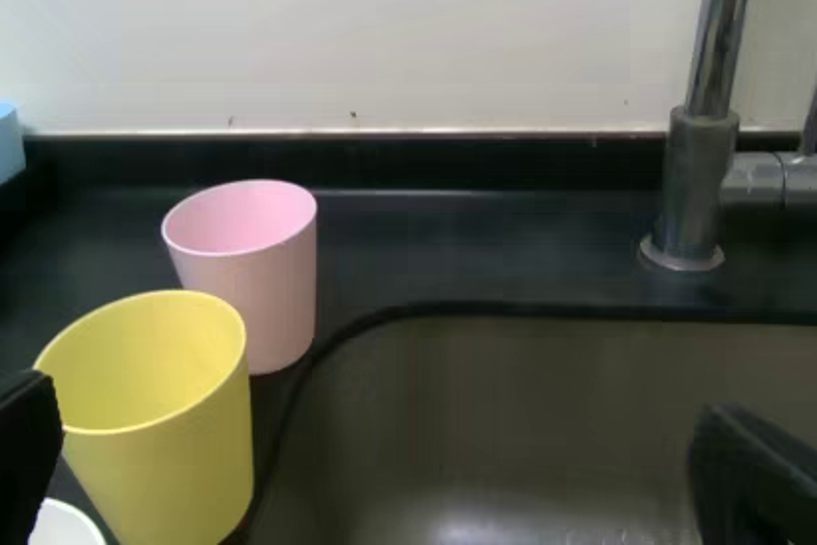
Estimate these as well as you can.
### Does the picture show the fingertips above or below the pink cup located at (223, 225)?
below

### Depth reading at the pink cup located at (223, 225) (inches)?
14.0 inches

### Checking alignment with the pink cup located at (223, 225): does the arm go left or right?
left

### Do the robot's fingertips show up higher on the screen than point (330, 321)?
no

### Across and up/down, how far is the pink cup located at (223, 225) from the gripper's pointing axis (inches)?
left: 3.4 inches / down: 4.3 inches

